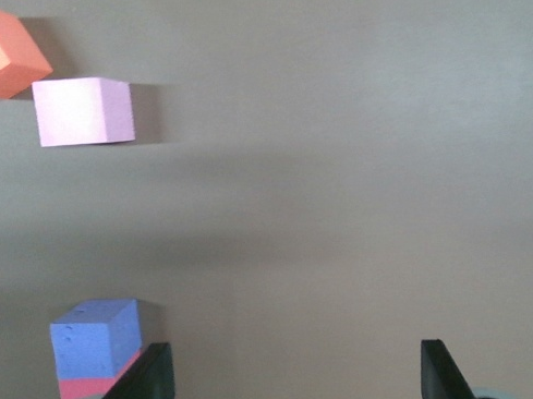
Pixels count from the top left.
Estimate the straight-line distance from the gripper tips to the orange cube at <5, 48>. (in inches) Roughly 16.0 inches.
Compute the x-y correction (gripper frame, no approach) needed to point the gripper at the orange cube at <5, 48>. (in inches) 11.1 inches to the left, 6.5 inches up.
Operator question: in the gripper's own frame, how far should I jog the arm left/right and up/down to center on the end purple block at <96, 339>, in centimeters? 21.7 centimeters to the left, 11.6 centimeters down.
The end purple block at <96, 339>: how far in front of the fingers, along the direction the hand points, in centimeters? Roughly 24.5 centimeters.
